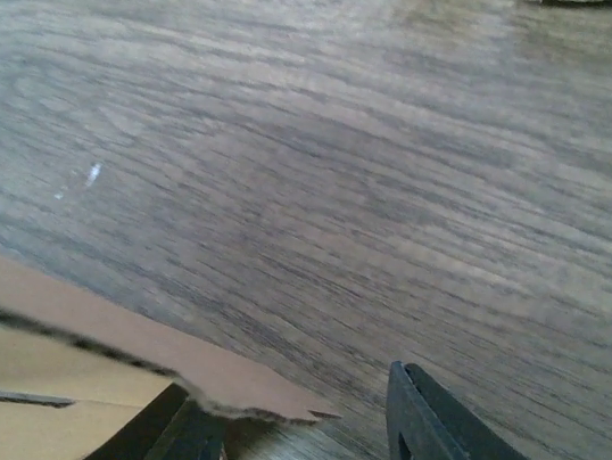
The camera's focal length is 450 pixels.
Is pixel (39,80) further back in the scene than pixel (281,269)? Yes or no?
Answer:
yes
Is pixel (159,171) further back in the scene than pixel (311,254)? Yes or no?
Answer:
yes
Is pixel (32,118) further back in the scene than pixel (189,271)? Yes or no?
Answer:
yes
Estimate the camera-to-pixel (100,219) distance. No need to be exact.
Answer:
18 cm
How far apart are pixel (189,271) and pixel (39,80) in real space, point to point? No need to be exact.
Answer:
14 cm
